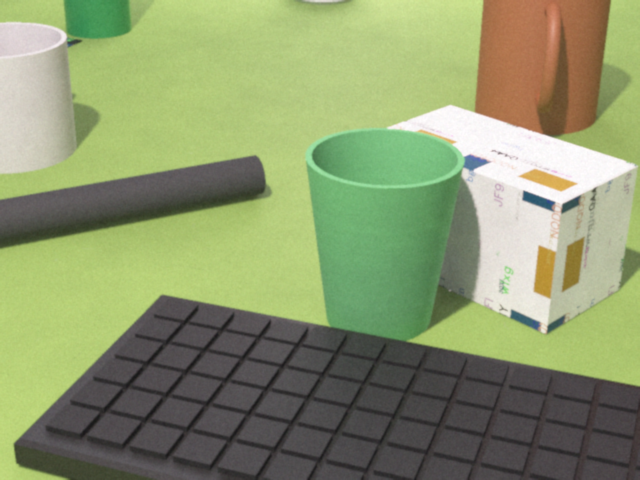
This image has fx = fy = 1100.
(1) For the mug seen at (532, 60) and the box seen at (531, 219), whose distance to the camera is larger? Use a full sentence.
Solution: Between the mug seen at (532, 60) and the box seen at (531, 219), the object deeper in the scene is the mug.
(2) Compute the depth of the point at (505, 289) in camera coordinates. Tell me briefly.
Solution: The camera depth at the point at (505, 289) is 55.6 cm.
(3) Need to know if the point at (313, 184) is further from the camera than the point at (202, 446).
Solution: Yes.
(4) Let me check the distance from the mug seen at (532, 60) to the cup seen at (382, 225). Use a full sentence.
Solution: The distance separating the mug seen at (532, 60) and the cup seen at (382, 225) is roughly 32.1 cm.
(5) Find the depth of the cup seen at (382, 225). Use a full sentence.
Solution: From the lens, the cup seen at (382, 225) is about 49.8 cm away.
